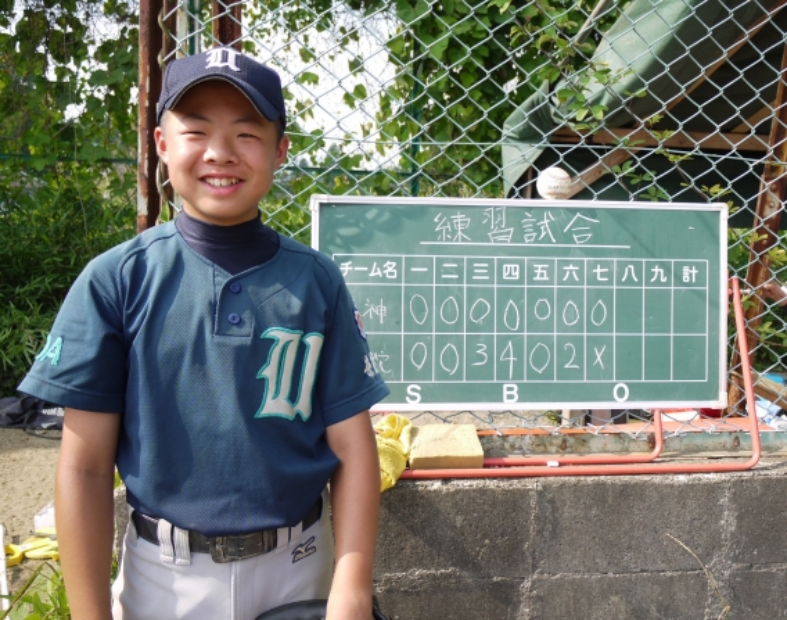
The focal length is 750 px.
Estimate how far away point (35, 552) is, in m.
2.900
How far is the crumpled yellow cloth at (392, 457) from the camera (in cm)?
234.6
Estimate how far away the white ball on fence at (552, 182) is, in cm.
257.8
